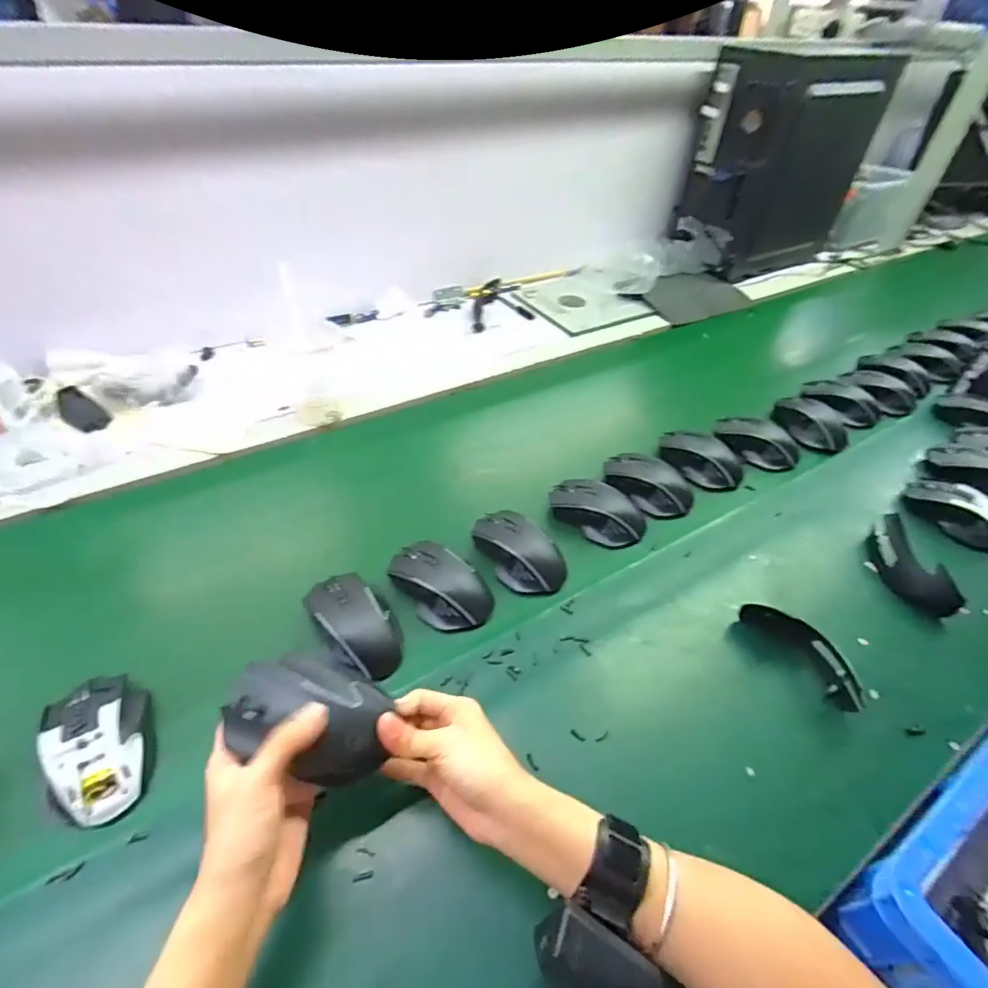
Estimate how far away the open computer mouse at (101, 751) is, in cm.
41.5
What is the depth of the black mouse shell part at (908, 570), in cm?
58.7
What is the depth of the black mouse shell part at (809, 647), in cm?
50.0
